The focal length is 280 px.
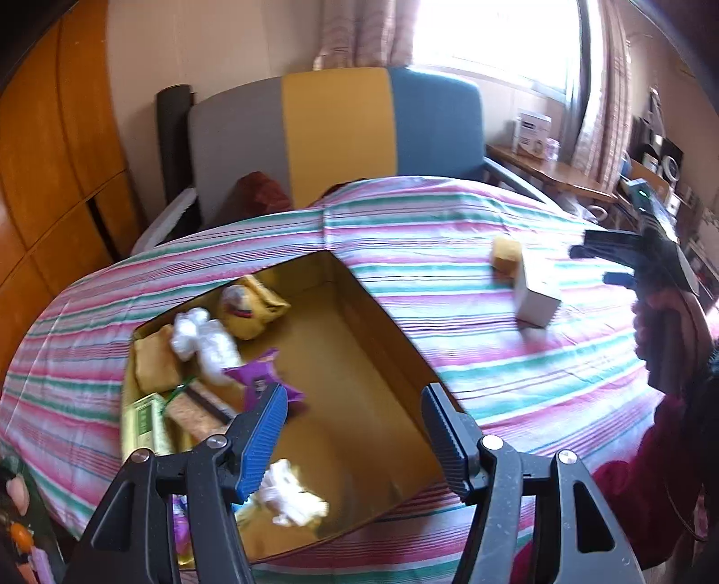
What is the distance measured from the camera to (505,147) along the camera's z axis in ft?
3.45

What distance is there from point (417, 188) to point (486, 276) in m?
0.23

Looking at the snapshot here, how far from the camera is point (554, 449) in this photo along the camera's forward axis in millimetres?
192

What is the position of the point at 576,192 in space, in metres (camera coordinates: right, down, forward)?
(0.870, -0.478, 0.742)

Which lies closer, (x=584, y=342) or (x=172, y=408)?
(x=172, y=408)

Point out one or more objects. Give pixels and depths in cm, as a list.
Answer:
- crumpled white wrapper [288, 494]: 16.7 cm
- gold tray [396, 346]: 25.1 cm

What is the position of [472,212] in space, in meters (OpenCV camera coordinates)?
(0.221, -0.190, 0.461)

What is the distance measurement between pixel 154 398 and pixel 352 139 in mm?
912

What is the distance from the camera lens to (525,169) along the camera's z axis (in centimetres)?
85.8

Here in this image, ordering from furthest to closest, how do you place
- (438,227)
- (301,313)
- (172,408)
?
(438,227) → (301,313) → (172,408)

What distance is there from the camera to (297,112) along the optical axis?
73.0 cm

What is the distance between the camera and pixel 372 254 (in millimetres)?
405

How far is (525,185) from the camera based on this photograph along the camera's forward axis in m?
0.72

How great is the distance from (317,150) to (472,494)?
975 mm

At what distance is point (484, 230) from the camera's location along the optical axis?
0.45 m

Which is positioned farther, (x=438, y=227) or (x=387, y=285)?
(x=438, y=227)

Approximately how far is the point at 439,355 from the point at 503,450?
0.22 metres

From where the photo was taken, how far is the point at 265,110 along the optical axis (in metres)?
0.71
